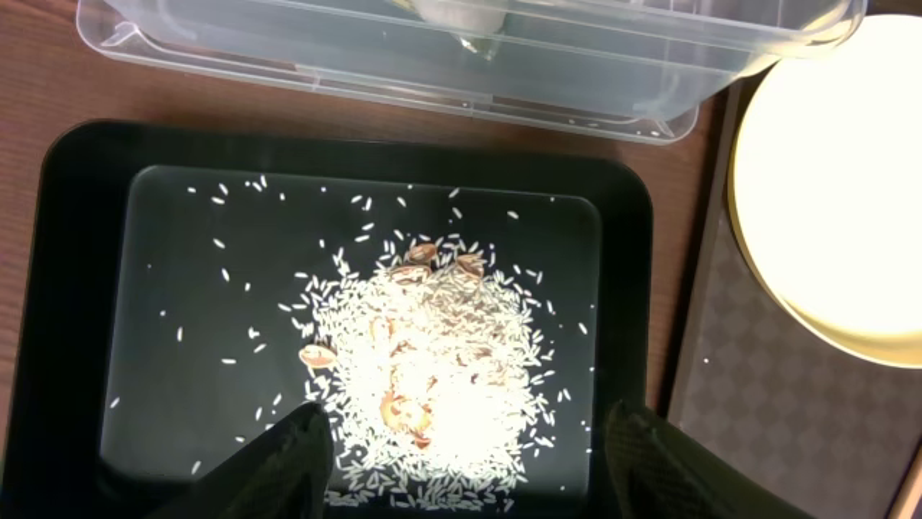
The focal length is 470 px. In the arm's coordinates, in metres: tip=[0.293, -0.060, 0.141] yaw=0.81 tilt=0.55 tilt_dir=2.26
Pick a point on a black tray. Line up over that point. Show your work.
Black tray: pixel (72, 289)
Going straight down, the gripper lands at: (439, 351)
Gap right in the image ≈ -0.169 m
Gap up in the image ≈ 0.028 m
Image right, in the arm's axes = (cos(yaw), sin(yaw)) = (cos(0.81), sin(0.81)) = (0.689, 0.724)
Image up, in the arm's axes = (-sin(yaw), cos(yaw)) = (-0.724, 0.689)
Move = gap right × image right + gap up × image up = -0.169 × (0.689, 0.724) + 0.028 × (-0.724, 0.689) = (-0.137, -0.103) m
Target = tip + move = (0.293, -0.060) + (-0.137, -0.103) = (0.156, -0.163) m
Length of the move = √((-0.137)² + (-0.103)²) = 0.171 m
Lined up before moving (within 0.02 m)? 0.171 ≥ 0.02, so no
